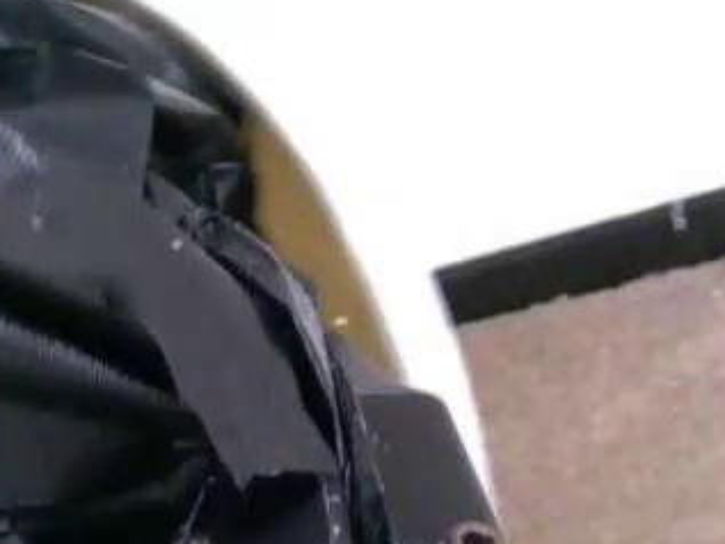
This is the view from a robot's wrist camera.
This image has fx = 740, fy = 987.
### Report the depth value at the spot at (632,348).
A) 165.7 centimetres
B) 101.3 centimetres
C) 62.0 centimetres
C

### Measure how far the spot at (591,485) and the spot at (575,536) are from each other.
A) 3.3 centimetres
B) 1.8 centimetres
A

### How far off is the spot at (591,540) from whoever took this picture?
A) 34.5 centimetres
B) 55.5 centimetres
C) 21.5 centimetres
B

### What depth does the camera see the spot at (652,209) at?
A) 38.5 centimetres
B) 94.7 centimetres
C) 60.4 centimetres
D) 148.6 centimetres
C

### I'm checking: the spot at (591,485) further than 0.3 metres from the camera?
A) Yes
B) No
A

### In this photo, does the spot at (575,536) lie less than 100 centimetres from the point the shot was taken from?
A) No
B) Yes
B

